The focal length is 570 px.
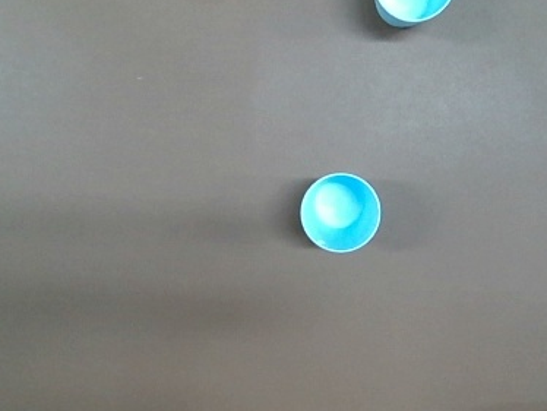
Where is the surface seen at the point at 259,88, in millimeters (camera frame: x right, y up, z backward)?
(-14, 124, -616)

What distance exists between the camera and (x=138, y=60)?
24.58 inches

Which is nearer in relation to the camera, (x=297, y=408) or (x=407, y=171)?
(x=407, y=171)

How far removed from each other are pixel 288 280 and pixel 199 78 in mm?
240

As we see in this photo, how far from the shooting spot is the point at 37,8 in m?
0.628

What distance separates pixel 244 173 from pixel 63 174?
0.202 meters

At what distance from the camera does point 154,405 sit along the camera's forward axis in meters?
0.668

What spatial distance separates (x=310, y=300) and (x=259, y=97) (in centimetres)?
23.1

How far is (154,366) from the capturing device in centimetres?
66.2

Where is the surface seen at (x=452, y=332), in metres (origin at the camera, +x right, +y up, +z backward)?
(0.205, -0.145, -0.625)

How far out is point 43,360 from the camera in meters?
0.673

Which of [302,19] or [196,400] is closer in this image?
[302,19]

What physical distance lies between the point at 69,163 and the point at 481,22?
1.530 ft

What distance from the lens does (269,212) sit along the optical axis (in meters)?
0.630

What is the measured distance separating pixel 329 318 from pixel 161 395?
0.222 meters

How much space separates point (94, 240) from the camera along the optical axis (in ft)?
2.137

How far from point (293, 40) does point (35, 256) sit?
377mm

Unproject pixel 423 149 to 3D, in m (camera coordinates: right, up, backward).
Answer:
(0.162, 0.059, -0.607)

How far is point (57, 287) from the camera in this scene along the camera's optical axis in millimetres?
661

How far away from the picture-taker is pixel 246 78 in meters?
0.616
